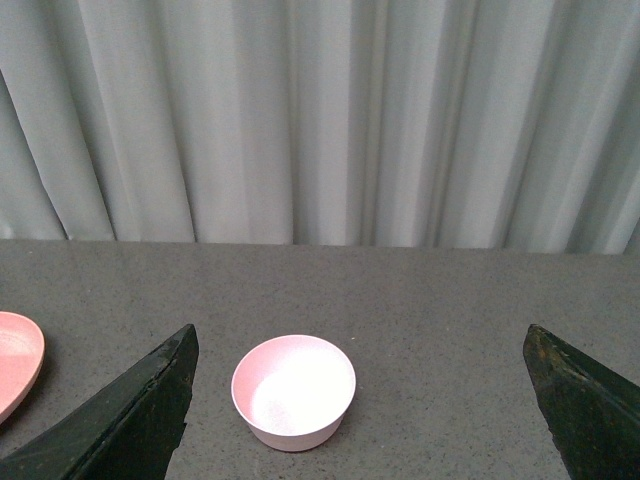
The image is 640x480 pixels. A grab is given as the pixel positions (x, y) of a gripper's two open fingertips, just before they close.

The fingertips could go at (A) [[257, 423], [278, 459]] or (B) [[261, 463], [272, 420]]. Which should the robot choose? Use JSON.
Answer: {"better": "B", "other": "slips"}

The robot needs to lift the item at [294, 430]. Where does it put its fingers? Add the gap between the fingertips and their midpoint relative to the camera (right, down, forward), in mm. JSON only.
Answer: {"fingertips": [[219, 385], [293, 407]], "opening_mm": 86, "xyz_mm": [-67, 156, 411]}

